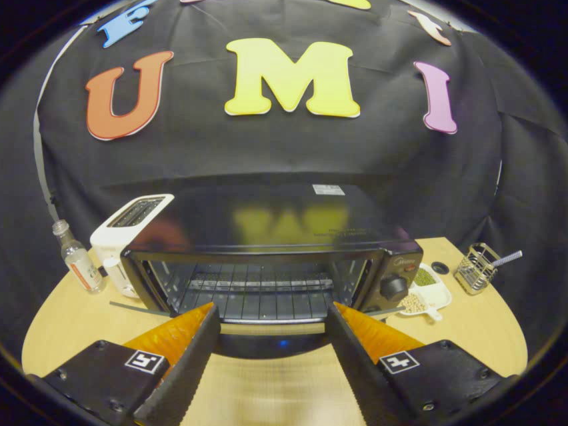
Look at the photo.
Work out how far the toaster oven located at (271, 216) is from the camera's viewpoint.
26.0 centimetres.
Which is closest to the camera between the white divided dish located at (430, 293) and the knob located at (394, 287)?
The knob.
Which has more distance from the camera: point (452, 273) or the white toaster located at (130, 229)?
Point (452, 273).
